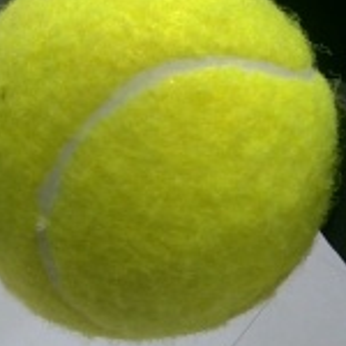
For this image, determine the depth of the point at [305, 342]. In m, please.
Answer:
0.357m.
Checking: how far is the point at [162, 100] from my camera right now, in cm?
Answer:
5.5cm.
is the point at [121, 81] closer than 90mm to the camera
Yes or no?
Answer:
Yes.
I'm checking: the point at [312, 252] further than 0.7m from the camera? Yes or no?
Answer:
No.
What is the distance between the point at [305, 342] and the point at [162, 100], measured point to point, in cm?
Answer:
33.8cm.
